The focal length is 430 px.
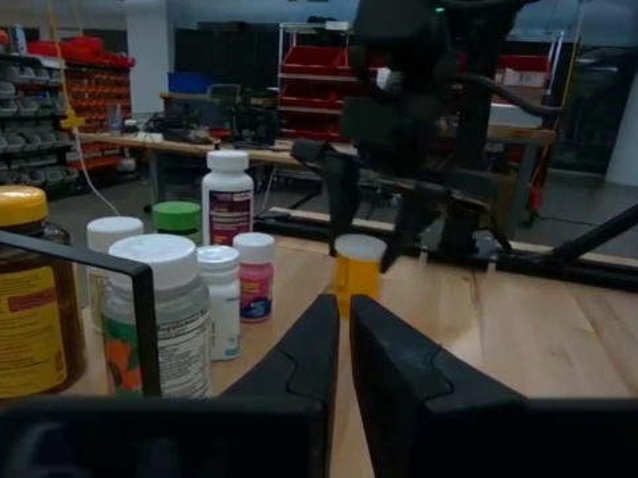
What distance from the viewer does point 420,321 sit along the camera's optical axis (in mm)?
528

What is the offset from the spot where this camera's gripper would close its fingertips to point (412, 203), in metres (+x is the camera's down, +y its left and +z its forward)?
(-0.048, -0.067, 0.238)

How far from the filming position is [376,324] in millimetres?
87

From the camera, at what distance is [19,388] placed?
0.27 meters

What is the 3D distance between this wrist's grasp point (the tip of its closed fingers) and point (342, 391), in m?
0.29

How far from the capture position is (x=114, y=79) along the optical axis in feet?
13.84

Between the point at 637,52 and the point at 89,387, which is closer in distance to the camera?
the point at 89,387

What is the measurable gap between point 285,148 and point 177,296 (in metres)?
2.39

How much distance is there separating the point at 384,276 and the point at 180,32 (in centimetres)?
446.6

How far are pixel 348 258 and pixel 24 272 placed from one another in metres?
0.24

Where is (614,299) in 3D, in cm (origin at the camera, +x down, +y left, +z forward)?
(8.9, -43.4, 63.5)

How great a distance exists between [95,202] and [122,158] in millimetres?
922

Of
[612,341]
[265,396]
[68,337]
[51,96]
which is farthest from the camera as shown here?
[51,96]

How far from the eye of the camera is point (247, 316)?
0.41 m

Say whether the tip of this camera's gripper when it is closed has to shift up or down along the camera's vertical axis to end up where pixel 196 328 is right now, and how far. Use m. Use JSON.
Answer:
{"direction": "down", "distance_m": 0.034}

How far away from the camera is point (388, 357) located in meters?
0.07

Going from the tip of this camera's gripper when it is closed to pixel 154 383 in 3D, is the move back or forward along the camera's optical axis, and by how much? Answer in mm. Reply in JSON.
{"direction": "forward", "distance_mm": 82}

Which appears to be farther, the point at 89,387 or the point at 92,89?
the point at 92,89

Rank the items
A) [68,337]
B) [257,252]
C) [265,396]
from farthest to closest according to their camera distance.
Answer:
1. [257,252]
2. [68,337]
3. [265,396]

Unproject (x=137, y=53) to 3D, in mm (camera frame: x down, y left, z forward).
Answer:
(-1917, 1876, 4397)

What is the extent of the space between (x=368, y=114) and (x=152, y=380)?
0.805ft

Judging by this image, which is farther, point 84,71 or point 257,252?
point 84,71

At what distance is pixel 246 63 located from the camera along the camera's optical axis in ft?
13.89

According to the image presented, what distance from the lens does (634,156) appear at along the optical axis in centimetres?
438.6

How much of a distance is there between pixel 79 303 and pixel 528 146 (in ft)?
8.40

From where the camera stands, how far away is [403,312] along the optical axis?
0.55m

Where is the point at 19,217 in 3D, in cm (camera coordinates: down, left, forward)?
(-1.4, 19.3, 27.1)
